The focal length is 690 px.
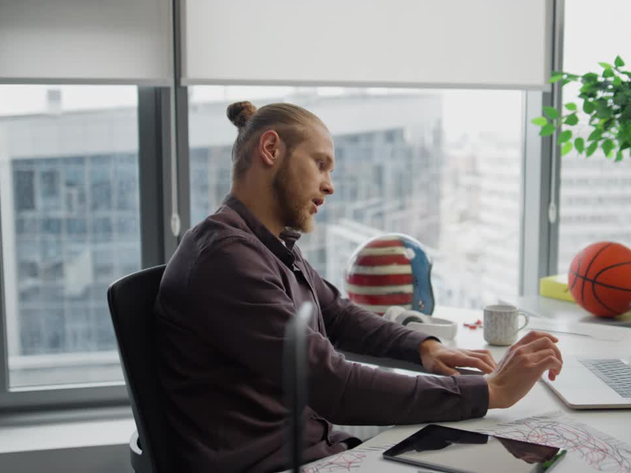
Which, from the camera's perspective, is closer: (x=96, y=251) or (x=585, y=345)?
(x=585, y=345)

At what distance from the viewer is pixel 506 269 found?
2.92 meters

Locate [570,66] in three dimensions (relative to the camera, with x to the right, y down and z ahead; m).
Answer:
(1.02, -0.68, 2.75)

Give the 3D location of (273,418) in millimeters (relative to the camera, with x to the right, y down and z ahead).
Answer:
(-74, 322, 1233)

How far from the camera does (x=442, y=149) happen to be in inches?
108

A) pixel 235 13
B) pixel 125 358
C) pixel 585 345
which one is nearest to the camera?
pixel 125 358

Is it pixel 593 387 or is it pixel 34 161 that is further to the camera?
pixel 34 161

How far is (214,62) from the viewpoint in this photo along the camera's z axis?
243cm

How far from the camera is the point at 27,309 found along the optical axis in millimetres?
2533

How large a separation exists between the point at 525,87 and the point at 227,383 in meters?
1.91

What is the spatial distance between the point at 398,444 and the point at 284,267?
1.41 feet

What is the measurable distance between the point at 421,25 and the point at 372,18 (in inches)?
7.4

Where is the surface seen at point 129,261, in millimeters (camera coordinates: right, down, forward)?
(-678, 90, 2569)

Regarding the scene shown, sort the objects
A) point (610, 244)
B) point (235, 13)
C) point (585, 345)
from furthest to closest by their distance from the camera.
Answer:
point (235, 13), point (610, 244), point (585, 345)

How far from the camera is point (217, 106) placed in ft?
8.39

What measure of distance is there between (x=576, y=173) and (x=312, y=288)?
5.84 ft

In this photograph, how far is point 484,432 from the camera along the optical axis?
114 cm

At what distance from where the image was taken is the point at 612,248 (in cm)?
202

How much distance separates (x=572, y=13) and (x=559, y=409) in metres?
2.00

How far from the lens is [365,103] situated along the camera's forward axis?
8.73 feet

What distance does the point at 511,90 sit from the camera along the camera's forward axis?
2812 mm

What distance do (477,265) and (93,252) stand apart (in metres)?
1.52

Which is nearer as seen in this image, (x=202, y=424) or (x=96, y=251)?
(x=202, y=424)
